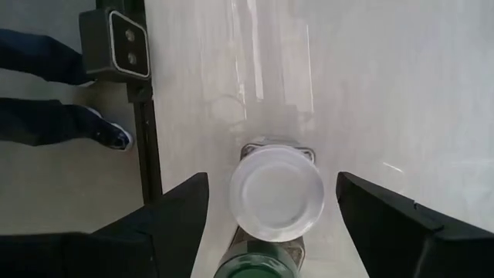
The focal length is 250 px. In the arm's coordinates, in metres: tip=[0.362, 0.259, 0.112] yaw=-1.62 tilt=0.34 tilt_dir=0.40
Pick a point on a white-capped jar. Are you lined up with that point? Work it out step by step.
White-capped jar: pixel (275, 191)
Going straight down, the gripper lands at: (276, 177)
Error right in the image ≈ 0.000 m
Error up in the image ≈ -0.007 m
Image right, in the arm's axes = (cos(yaw), sin(yaw)) = (cos(-1.62), sin(-1.62)) = (-0.049, -0.999)
Image up, in the arm's axes = (-sin(yaw), cos(yaw)) = (0.999, -0.049)
Move = error right * image right + error up * image up = 0.000 * (-0.049, -0.999) + (-0.007) * (0.999, -0.049) = (-0.007, 0.000) m
Goal = tip + move = (0.362, 0.259) + (-0.007, 0.000) = (0.355, 0.259) m
Length of the move = sqrt((-0.007)^2 + 0.000^2) = 0.007 m
Lined up (within 0.02 m)? 0.007 < 0.02, so yes
